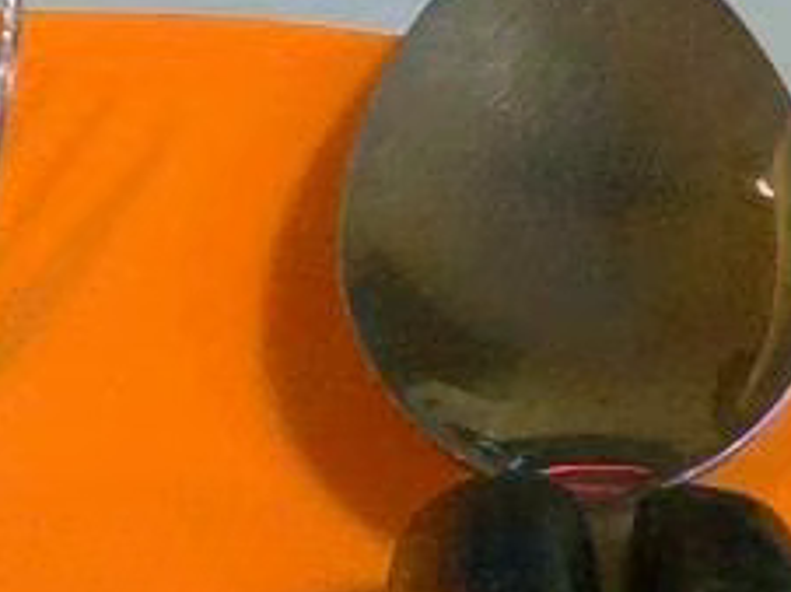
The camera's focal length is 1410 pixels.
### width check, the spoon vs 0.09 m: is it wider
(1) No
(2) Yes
(1) No

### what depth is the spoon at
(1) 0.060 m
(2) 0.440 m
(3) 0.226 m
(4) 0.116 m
(4) 0.116 m

